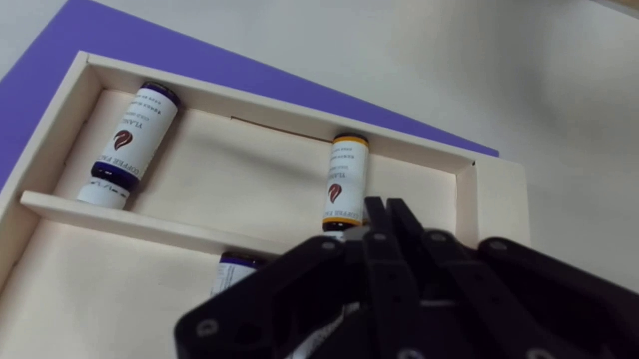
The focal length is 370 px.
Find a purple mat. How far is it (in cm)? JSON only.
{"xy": [249, 74], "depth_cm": 26.0}
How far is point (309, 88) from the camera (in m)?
0.266
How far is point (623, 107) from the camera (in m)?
0.333
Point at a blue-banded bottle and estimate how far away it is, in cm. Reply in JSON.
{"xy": [137, 131], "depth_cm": 20.2}
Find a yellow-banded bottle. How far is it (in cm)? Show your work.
Pixel: (347, 179)
Endpoints: (327, 184), (366, 188)
Size in pixels = √((366 - 327)² + (188 - 184)²) = 39 px
True size ≈ 2.3 cm
Distance from the camera = focal length × true size / size in pixels = 370 × 2.3 / 39 = 21.8 cm
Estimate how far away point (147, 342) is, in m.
0.186
